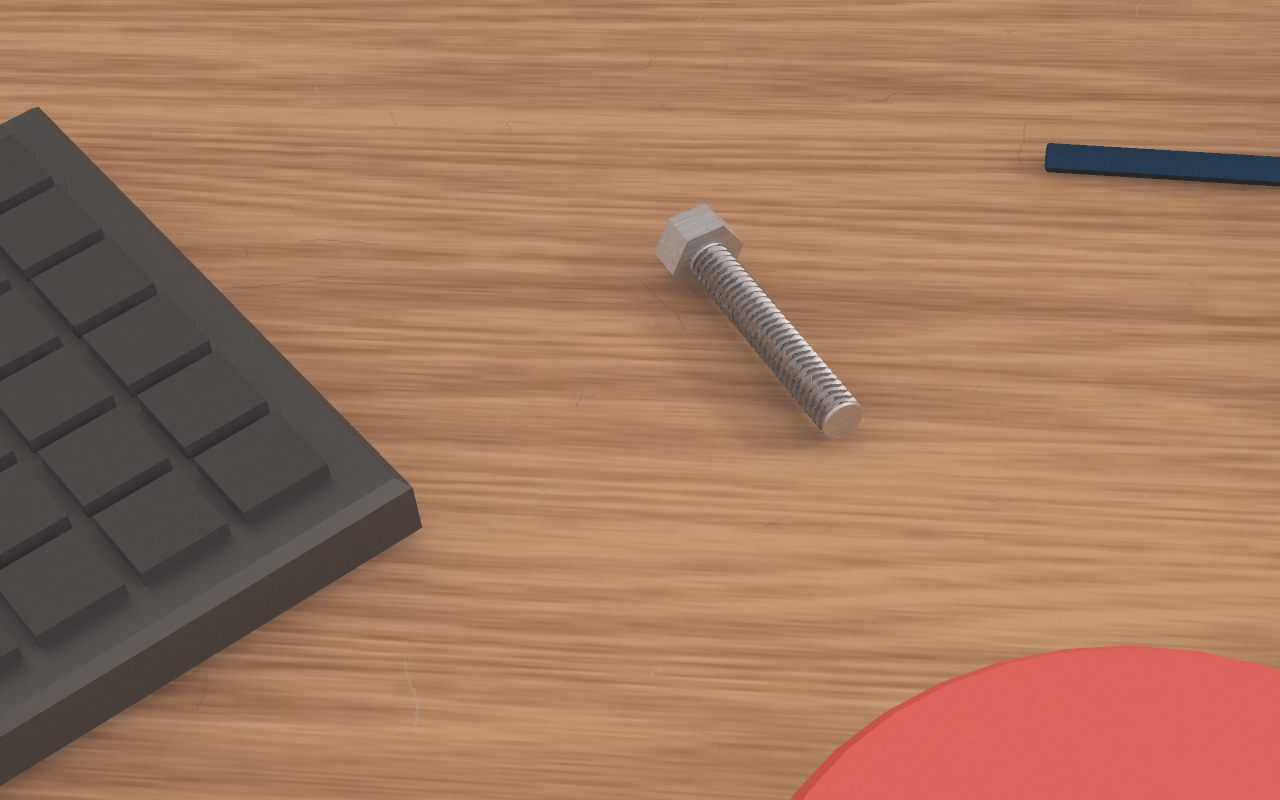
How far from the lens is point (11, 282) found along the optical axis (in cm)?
48.9

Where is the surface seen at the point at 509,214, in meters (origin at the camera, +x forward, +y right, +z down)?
(0.509, -0.024, -0.034)

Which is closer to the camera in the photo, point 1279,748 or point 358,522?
point 1279,748

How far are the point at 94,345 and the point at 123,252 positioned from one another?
0.075ft

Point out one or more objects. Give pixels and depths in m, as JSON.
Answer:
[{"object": "bolt", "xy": [755, 315], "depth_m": 0.471}]

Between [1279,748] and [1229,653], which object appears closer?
[1279,748]

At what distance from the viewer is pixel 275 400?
46.2cm

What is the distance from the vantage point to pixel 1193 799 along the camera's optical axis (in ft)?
0.933

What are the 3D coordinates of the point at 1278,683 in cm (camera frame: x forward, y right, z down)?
(29.3, 6.8, 3.0)

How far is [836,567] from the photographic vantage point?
1.454ft

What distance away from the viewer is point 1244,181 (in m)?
0.494

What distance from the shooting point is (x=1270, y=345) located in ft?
1.534

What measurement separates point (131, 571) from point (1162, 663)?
7.77 inches

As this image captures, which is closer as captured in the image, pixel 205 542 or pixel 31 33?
pixel 205 542

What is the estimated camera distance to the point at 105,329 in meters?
0.474

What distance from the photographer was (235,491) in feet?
1.458

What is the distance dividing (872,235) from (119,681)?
15.7 centimetres

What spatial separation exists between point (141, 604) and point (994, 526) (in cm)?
13.7
